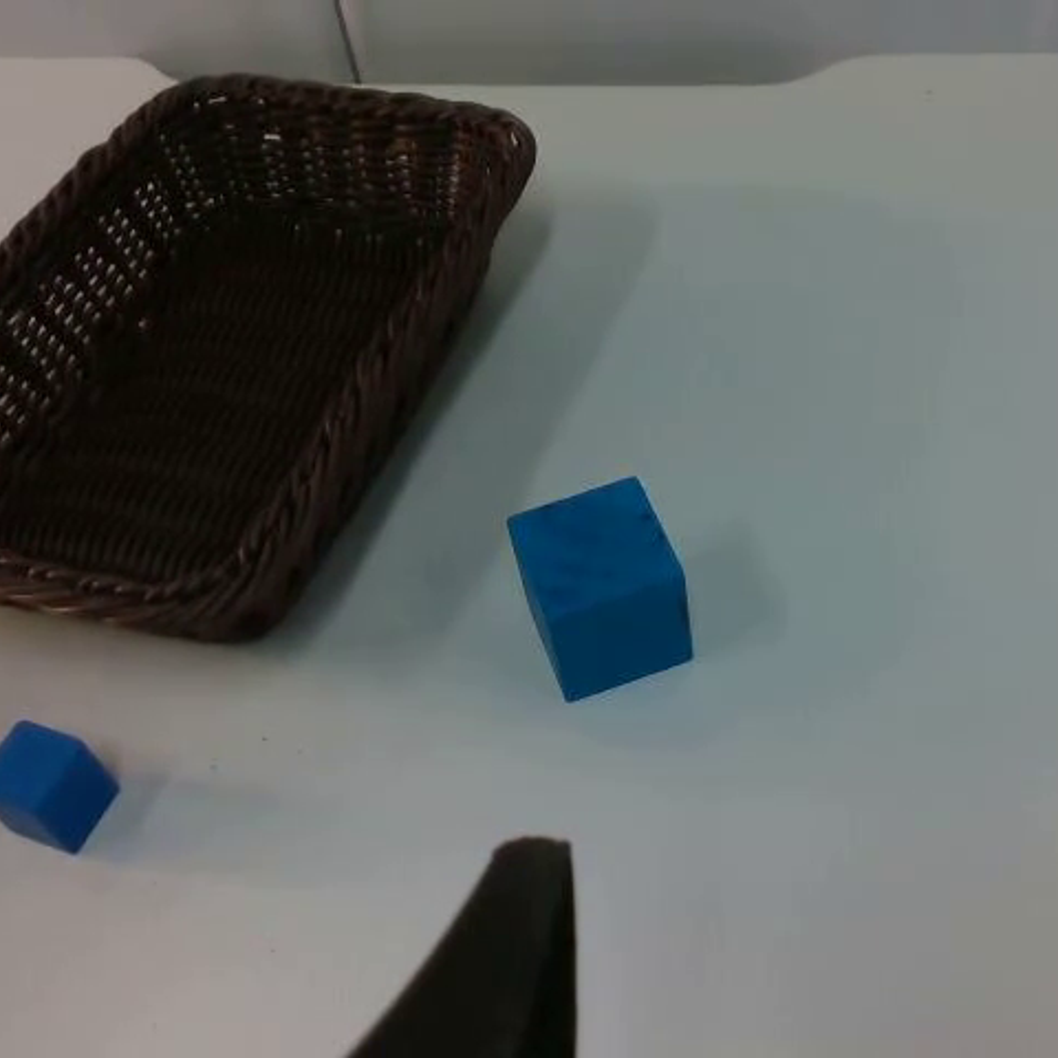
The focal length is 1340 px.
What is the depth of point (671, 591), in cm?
44.6
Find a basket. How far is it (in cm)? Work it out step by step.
Position in the image: (184, 364)
Edge pixels: (7, 239), (397, 435)
Size in the image = √((397 - 7)² + (435 - 239)²) = 436 px
True size ≈ 18.6 cm
Distance from the camera = focal length · true size / size in the image = 1340 · 18.6 / 436 = 57.2 cm
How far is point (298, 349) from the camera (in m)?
0.597
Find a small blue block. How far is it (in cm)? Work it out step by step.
Position in the image: (47, 787)
Edge pixels: (15, 832), (78, 738)
Size in the image = √((78 - 15)² + (832 - 738)²) = 113 px
True size ≈ 3.9 cm
Distance from the camera = focal length · true size / size in the image = 1340 · 3.9 / 113 = 46.2 cm
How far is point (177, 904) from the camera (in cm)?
43.9
